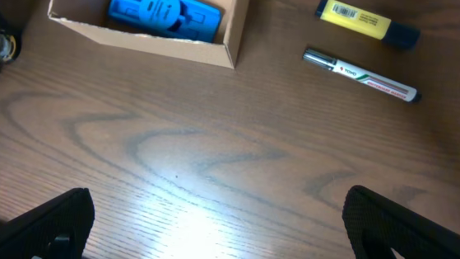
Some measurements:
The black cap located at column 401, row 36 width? Somewhere near 3.3cm.
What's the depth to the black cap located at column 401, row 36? Somewhere near 30.1cm.
